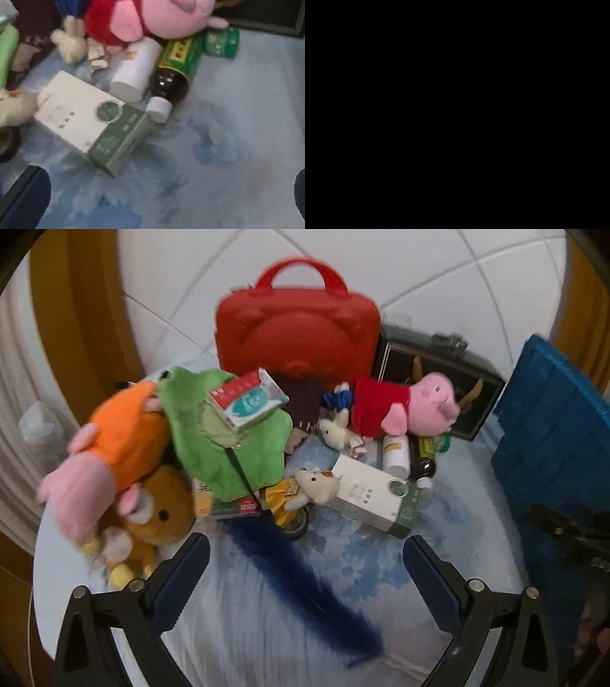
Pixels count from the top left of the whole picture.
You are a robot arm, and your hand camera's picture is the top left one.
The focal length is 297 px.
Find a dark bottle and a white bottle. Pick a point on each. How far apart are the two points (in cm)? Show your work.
Dark bottle: pixel (177, 69), depth ~ 33.0 cm
White bottle: pixel (133, 67), depth ~ 33.8 cm
Offset across the image ~ 5.0 cm
Depth offset = 33.8 - 33.0 = 0.8 cm
Straight-line distance = sqrt(offset across the image**2 + depth offset**2) = sqrt(5.0**2 + 0.8**2) = 5.1 cm
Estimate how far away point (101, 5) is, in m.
0.362
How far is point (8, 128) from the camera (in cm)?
31.1
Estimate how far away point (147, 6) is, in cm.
33.2
